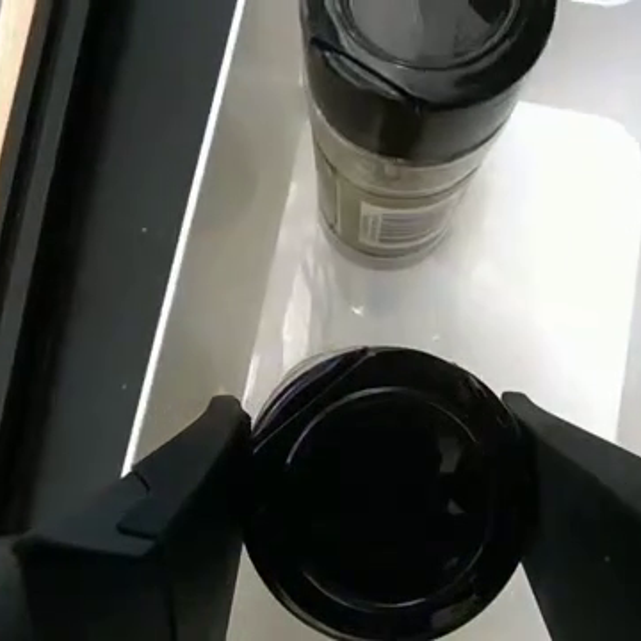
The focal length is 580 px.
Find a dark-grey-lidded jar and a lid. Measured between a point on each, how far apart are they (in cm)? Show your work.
Dark-grey-lidded jar: pixel (421, 63), depth ≈ 9.3 cm
Lid: pixel (392, 486), depth ≈ 8.2 cm
Offset in the image plane ≈ 6.6 cm
Depth offset = 9.3 − 8.2 = 1.1 cm
Distance = √(offset in the image plane² + depth offset²) = √(6.6² + 1.1²) = 6.7 cm
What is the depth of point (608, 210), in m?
0.197
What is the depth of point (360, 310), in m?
0.194
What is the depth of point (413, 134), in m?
0.101
